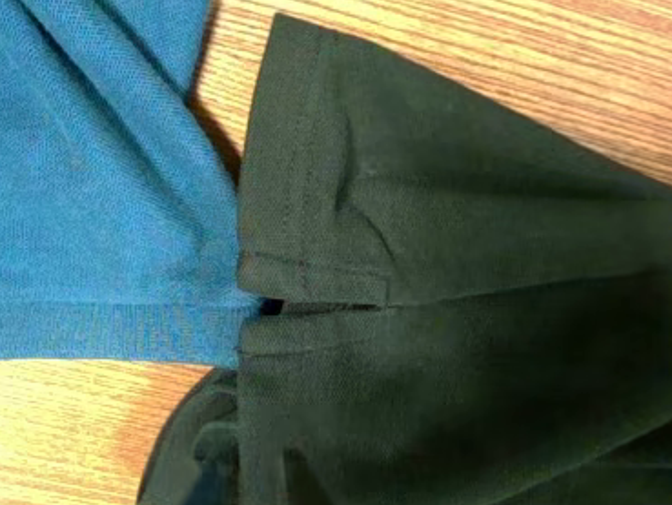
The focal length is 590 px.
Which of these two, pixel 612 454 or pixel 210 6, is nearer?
pixel 210 6

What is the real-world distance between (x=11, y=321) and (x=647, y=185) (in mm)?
210

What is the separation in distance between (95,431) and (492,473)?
0.453 feet

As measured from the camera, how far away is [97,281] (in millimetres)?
173

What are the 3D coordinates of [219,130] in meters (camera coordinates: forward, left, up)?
(0.180, 0.036, 0.038)

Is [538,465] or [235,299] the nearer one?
[235,299]

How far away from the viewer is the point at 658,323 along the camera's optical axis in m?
0.20

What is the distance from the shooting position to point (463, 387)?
0.20 meters

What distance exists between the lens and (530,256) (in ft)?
0.64

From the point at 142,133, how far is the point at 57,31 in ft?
0.11

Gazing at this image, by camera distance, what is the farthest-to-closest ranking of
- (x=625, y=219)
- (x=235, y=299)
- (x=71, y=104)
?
1. (x=625, y=219)
2. (x=235, y=299)
3. (x=71, y=104)

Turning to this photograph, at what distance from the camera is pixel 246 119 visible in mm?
180

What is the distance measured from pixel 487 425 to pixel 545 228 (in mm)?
67

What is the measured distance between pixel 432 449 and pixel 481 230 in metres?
0.07

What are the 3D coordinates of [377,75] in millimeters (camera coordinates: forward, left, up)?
(180, -12, 53)

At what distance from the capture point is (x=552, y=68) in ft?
0.63

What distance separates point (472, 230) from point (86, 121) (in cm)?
11.8

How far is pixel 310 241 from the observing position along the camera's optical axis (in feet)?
0.59

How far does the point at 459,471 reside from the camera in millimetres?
200

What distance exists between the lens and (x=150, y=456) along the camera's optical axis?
20.8cm

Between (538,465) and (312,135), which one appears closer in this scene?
(312,135)

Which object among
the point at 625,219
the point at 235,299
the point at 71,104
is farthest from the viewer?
the point at 625,219

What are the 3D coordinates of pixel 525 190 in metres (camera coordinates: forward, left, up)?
(0.193, -0.058, 0.019)
